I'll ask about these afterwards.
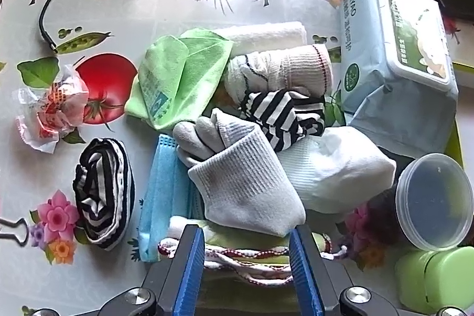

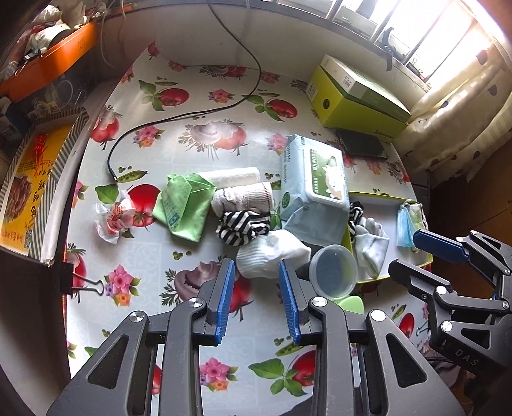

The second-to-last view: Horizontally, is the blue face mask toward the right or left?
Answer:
Left
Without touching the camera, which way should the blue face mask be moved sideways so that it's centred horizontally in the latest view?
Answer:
Left
